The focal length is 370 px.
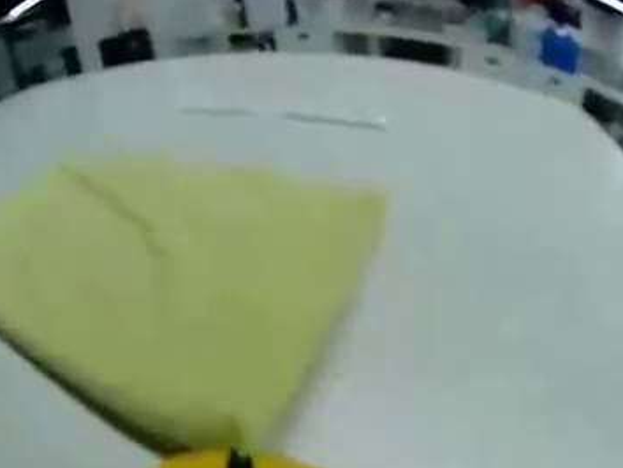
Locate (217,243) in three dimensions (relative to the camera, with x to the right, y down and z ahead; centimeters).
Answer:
(-5.9, 0.6, 22.8)

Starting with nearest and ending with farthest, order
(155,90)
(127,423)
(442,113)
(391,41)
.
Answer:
(127,423), (442,113), (155,90), (391,41)

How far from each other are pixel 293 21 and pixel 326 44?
0.30m

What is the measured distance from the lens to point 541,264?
0.22m

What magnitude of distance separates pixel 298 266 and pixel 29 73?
18.776ft

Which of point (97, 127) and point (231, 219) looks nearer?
point (231, 219)

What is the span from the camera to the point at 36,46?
3.62 m

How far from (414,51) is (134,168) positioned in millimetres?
3154

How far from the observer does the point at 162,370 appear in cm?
13.7

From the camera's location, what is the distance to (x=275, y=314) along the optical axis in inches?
7.11

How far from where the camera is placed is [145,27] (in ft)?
7.29

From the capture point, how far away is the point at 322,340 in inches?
6.73

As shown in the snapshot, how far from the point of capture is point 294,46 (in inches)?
86.83

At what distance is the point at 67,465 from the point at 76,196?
261 mm

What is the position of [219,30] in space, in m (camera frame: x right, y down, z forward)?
(-0.575, -1.482, 2.318)

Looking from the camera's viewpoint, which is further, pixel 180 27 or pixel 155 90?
pixel 180 27

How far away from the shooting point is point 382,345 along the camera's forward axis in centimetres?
17.0

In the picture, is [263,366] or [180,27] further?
[180,27]

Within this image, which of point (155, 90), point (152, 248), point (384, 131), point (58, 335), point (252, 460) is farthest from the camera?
point (155, 90)

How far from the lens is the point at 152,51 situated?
2.31 metres

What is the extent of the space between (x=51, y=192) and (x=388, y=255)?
0.32 metres

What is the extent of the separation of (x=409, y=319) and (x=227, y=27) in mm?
2693

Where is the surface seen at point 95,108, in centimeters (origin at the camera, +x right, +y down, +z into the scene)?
(-42.0, -27.3, 63.0)
